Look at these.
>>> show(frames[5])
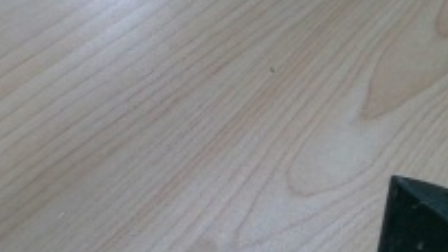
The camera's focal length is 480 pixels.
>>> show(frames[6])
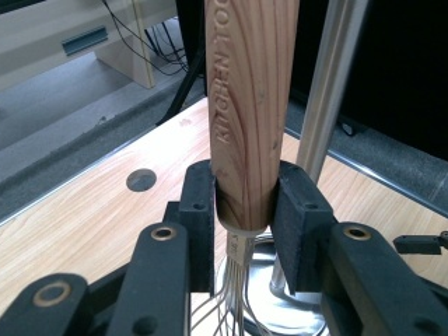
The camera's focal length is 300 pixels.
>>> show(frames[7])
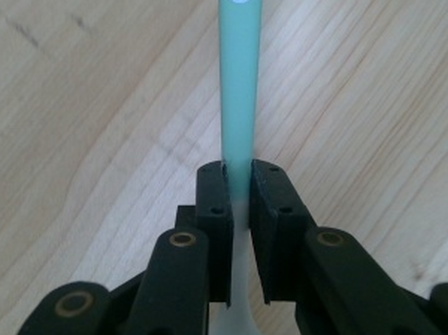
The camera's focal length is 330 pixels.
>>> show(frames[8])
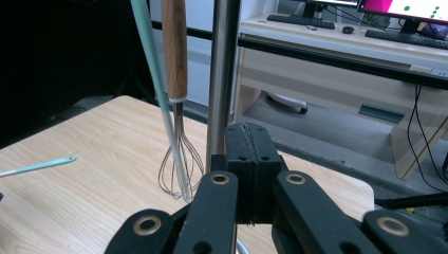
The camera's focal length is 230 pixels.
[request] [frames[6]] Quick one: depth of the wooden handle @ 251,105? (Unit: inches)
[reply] The depth is 3.1 inches.
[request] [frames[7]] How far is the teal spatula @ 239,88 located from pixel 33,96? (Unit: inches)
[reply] Looks like 4.2 inches.
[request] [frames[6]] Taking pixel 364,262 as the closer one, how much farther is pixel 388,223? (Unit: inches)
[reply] The gap is 14.7 inches.
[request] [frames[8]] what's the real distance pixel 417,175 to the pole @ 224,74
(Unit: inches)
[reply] The distance is about 66.9 inches.
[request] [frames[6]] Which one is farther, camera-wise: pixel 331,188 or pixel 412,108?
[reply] The more distant is pixel 412,108.
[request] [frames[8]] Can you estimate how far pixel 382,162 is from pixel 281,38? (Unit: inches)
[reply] Around 40.5 inches.
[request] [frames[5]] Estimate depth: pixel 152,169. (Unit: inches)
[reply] Looks like 6.5 inches.
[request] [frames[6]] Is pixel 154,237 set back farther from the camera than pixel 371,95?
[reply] No.
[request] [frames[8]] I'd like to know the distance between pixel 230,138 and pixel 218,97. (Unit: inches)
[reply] The distance is about 3.7 inches.
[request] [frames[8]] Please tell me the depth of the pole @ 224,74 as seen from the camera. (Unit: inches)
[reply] I'd estimate 6.9 inches.
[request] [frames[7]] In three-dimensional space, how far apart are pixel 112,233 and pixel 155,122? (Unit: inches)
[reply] Straight line: 2.0 inches.
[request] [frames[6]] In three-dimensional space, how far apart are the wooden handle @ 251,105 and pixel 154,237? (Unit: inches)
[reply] Best guess: 1.6 inches.
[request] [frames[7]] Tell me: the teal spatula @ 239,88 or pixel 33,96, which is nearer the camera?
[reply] Closer: the teal spatula @ 239,88
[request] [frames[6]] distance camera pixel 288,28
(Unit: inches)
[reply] Around 2.8 inches.
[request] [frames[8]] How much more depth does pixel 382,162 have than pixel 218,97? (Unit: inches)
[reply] Just about 51.1 inches.
